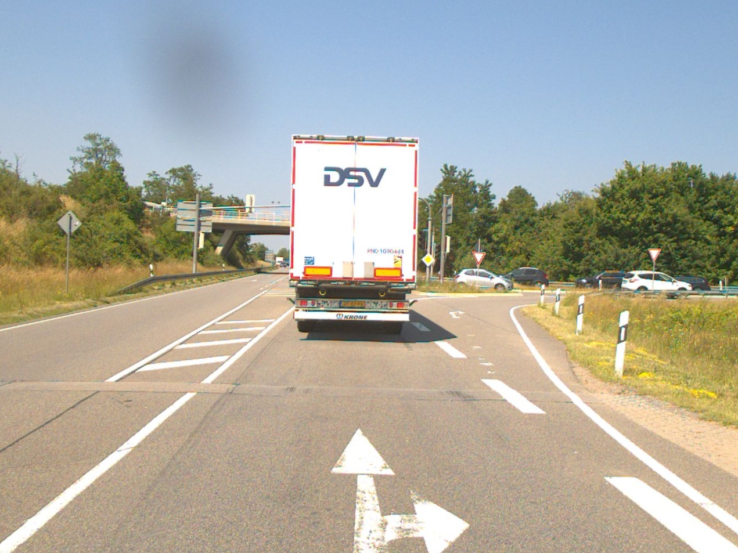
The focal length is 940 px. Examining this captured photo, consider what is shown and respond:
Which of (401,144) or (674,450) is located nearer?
(674,450)

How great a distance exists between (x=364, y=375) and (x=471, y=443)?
503cm

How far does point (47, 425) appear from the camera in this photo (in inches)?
339

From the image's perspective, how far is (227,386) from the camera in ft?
37.7

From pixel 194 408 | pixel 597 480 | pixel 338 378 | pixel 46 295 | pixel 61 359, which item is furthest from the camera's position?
pixel 46 295

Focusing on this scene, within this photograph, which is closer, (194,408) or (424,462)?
(424,462)

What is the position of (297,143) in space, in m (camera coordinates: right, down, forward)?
(-1.43, -2.53, 18.57)

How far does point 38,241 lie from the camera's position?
48.0 m

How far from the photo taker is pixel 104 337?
61.5 feet

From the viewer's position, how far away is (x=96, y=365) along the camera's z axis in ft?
45.4

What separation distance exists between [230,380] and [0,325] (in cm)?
1145

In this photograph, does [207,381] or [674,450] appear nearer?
[674,450]

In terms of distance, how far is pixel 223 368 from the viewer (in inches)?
535

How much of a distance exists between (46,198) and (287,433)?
53898mm

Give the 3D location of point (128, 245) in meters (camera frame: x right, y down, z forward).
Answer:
(-15.51, -1.91, 60.25)

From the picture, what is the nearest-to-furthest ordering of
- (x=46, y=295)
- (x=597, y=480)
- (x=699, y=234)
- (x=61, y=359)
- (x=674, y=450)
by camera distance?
(x=597, y=480)
(x=674, y=450)
(x=61, y=359)
(x=46, y=295)
(x=699, y=234)

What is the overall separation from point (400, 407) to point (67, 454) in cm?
394

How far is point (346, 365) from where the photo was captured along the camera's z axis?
14.4 meters

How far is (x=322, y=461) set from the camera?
24.3ft

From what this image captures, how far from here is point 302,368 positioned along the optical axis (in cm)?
1380

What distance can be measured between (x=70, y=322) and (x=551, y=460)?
17.9 meters

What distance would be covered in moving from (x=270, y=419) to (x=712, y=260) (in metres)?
73.6

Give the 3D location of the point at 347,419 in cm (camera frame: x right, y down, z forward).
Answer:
(-21, 135, 924)
